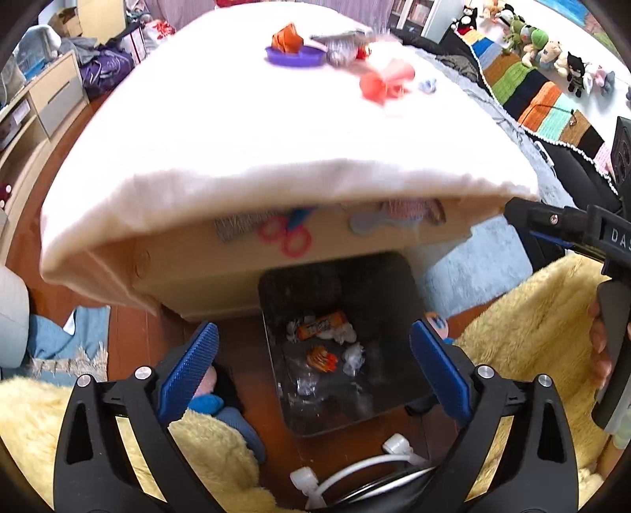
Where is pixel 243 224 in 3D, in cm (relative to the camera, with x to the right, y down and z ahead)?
(-7.9, -3.2, 25.7)

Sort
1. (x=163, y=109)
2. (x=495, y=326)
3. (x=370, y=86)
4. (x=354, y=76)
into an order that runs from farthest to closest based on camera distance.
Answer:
(x=495, y=326) > (x=354, y=76) > (x=370, y=86) > (x=163, y=109)

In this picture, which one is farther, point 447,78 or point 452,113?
point 447,78

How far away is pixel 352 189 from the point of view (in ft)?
0.510

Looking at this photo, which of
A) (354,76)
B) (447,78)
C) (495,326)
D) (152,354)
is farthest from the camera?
(152,354)

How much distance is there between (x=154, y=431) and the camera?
0.132 ft

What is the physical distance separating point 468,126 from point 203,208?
0.934 feet

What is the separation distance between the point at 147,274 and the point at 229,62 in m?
0.276

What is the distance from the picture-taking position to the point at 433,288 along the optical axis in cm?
54.9

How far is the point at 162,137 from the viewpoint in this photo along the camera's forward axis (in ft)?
0.431

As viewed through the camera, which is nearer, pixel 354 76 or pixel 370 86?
pixel 370 86

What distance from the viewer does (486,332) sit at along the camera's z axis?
0.890ft

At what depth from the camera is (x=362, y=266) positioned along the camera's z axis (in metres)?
0.366

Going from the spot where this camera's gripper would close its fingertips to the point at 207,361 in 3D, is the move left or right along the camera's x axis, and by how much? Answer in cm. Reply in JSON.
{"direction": "left", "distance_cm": 4.6}

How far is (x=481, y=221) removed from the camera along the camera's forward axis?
0.336 metres

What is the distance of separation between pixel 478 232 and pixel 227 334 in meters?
0.773

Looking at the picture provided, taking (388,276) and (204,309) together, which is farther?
(204,309)

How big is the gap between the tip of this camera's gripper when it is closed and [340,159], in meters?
0.098

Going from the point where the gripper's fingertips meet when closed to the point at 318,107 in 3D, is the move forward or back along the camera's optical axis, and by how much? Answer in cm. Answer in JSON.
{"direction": "forward", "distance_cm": 3.9}

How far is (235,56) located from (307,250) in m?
0.271

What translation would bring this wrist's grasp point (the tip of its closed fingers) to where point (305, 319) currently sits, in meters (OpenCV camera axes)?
(-0.022, 0.094, 0.335)

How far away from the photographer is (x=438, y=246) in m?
0.358

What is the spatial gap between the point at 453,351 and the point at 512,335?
0.238 meters

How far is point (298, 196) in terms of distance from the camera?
0.489ft

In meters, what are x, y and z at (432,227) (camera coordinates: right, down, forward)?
(0.175, -0.040, 0.337)

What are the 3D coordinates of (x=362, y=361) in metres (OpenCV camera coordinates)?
(0.088, 0.206, 0.431)

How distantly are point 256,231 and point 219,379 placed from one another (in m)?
0.301
